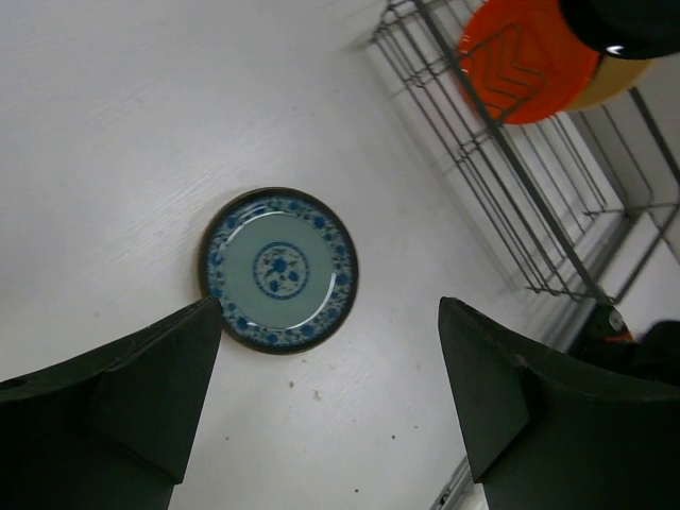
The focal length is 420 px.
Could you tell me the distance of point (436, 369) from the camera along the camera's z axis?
45.8 centimetres

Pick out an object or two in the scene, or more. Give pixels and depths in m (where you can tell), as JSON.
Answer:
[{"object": "orange plate", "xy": [528, 44], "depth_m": 0.469}, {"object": "rack", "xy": [531, 202]}, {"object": "teal-blue patterned plate", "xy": [278, 269], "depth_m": 0.382}]

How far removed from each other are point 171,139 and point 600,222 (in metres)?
0.60

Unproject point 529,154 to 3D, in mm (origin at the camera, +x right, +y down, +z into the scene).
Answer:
(258, -147, 571)

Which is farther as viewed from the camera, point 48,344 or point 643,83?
point 643,83

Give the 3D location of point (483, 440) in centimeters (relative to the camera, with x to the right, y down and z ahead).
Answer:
(3.5, 4.4, 10.2)

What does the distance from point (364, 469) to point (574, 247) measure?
16.53 inches

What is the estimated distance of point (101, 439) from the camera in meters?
0.08

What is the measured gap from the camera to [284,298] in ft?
1.25

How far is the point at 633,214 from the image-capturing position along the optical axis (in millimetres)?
655

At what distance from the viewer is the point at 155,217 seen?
349 millimetres

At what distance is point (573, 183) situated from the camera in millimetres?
604

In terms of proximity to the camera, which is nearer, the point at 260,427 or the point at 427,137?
the point at 260,427

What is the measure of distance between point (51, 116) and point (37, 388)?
0.34 metres

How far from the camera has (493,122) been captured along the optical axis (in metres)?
0.40

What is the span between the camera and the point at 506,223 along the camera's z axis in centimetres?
53.3

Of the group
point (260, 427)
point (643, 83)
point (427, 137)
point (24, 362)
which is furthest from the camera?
point (643, 83)

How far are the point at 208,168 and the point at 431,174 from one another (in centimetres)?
25.4
